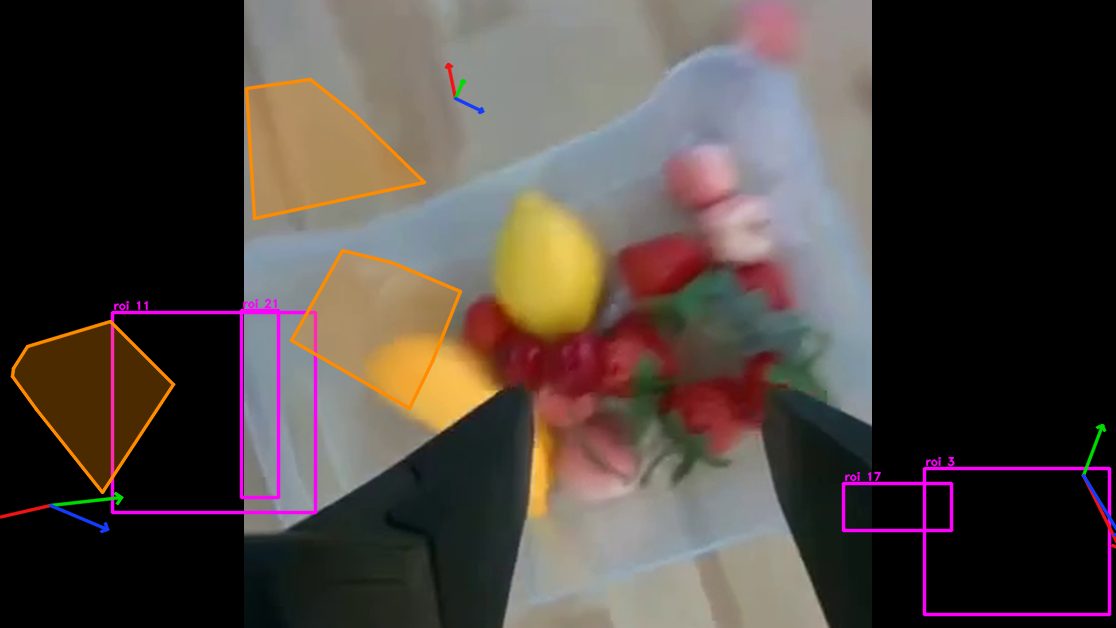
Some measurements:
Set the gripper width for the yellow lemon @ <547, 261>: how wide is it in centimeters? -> 4.1 cm.
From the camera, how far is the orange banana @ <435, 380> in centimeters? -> 22.9 cm.
